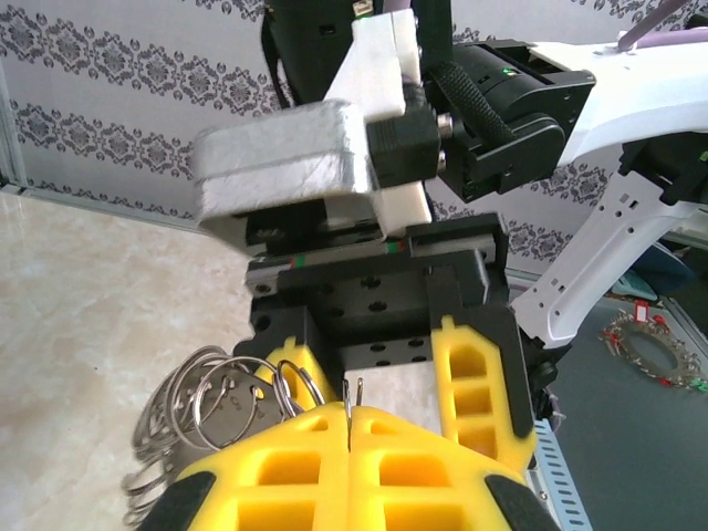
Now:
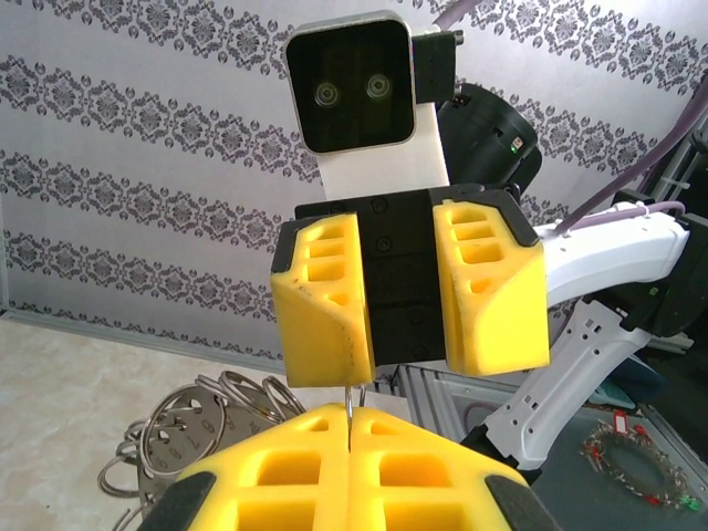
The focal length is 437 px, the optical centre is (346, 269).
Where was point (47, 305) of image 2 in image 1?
[66, 184]
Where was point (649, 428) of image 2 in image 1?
[669, 319]
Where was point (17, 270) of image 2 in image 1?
[30, 146]
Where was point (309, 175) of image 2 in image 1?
hidden
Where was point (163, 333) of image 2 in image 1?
[185, 215]
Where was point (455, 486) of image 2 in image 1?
on the gripper
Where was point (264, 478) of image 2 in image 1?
on the gripper
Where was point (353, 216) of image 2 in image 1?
moved
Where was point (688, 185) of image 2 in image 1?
out of view
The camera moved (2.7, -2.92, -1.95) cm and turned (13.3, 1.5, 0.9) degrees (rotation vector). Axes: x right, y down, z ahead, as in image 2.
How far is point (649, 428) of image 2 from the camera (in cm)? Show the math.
Match in image 1: (669, 319)
Lens distortion: small
Without the rotation = (669, 319) rotated by (-13.3, -1.5, -0.9) degrees = (670, 419)
Parallax in x = 670 - 649 = 21 px
Pixels from centre = 670 - 346 = 324 px
Depth = (focal length · move right - pixels from centre · move ahead) / parallax = (437 · 2.7 - 324 · (-1.95)) / 21 = (1179.9 - (-631.8)) / 21 = 1811.7 / 21 = 86.3 cm
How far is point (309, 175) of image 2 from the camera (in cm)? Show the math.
Match in image 1: hidden, so can't triangulate
Estimated depth ≈ 67.5 cm
